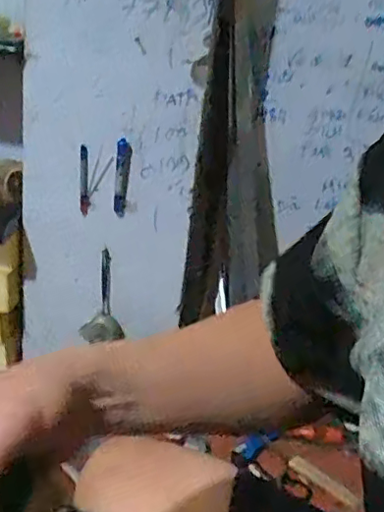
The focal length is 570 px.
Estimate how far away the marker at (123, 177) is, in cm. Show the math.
Edge pixels: (125, 138), (118, 217)
Actual size across the line of sight: about 14.9 cm
Size in the image = sqrt((125 - 118)^2 + (217 - 138)^2) = 79 px
Distance = focal length * actual size / size in the image = 570 * 14.9 / 79 = 107.5 cm
